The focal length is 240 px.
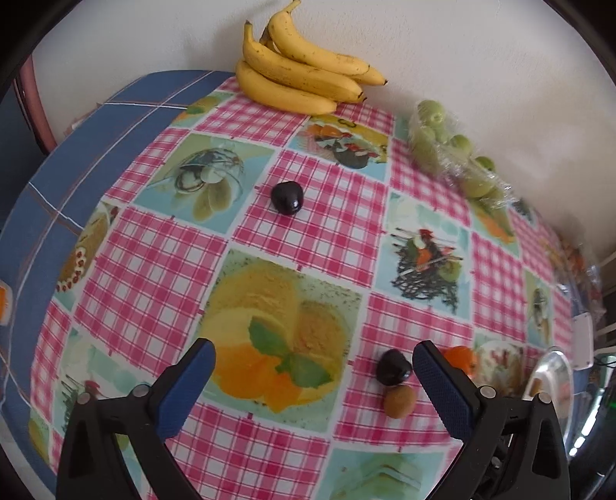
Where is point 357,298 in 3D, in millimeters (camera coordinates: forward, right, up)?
(185, 40, -39)

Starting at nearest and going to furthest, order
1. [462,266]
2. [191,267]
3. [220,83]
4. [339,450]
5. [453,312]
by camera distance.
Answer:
[339,450]
[191,267]
[453,312]
[462,266]
[220,83]

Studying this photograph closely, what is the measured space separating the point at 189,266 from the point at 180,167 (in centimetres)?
11.8

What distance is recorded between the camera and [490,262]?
234mm

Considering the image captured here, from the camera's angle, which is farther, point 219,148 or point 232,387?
point 219,148

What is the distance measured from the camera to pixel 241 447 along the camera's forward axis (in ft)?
0.386

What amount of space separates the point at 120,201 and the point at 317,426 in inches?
10.84

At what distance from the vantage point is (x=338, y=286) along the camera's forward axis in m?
0.187

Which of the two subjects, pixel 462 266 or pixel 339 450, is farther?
pixel 462 266

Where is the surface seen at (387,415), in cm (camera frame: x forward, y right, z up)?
(13.5, 5.8, -11.9)

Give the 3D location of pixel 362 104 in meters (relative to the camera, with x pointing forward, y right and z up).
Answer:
(0.345, 0.091, 0.253)

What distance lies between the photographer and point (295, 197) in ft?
0.645

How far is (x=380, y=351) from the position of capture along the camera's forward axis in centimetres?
16.8

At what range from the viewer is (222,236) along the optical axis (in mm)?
189

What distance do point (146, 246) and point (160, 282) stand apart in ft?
0.126

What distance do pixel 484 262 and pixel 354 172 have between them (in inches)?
7.57

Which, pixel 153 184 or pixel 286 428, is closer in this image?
pixel 286 428

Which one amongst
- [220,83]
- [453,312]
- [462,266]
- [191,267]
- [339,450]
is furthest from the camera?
[220,83]

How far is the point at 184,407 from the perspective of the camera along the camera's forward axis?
6.7 cm

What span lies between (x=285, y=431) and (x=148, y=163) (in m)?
0.294

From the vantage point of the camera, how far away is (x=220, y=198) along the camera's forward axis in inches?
8.14

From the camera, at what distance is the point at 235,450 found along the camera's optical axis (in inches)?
4.55

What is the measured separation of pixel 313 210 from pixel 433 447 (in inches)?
9.74
